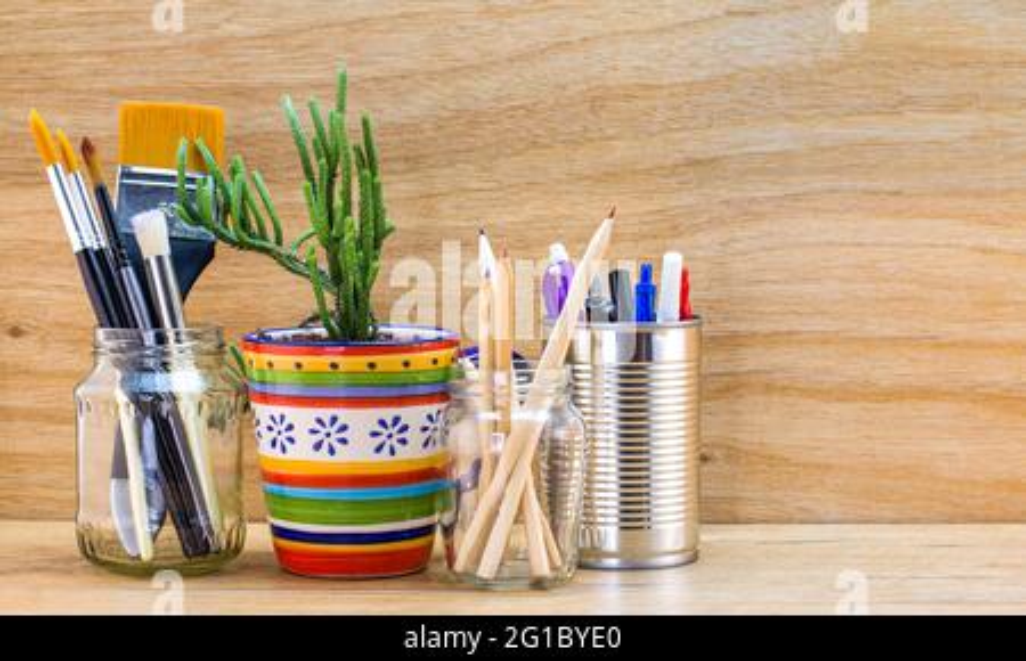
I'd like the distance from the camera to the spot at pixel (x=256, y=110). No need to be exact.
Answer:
~116 cm.
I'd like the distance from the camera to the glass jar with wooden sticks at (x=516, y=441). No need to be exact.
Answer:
~102 cm.
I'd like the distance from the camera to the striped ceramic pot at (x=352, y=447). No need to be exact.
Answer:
~103 cm.
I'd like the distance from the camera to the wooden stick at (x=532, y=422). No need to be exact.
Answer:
~102 cm.
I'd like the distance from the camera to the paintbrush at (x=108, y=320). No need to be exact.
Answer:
~105 cm.
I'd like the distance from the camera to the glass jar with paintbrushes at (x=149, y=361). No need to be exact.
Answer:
~105 cm.
